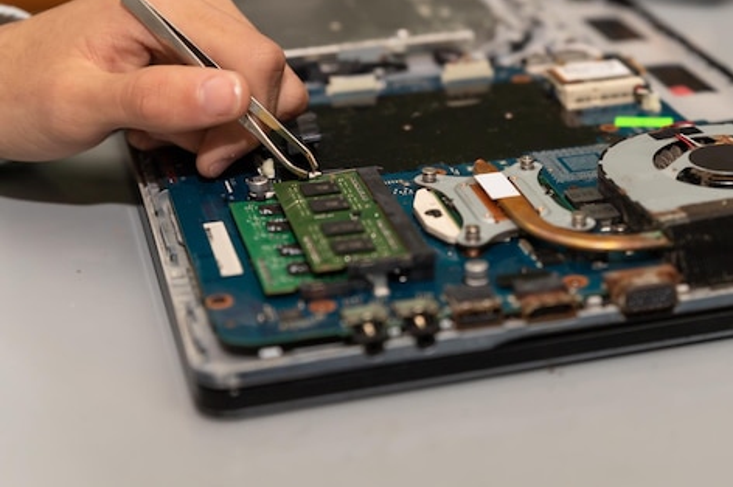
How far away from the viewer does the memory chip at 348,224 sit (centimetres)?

55.4cm

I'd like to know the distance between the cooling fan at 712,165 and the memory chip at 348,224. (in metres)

0.109m

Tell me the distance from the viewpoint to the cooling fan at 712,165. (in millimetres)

570mm

